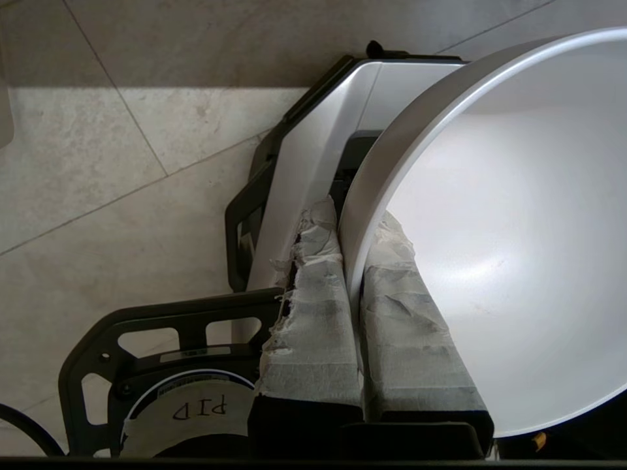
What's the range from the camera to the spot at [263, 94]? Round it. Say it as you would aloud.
seventy-six centimetres
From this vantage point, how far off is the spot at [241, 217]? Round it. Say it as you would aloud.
sixty-two centimetres
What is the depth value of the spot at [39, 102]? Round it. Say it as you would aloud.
sixty-eight centimetres
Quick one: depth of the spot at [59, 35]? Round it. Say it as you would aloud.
sixty-five centimetres
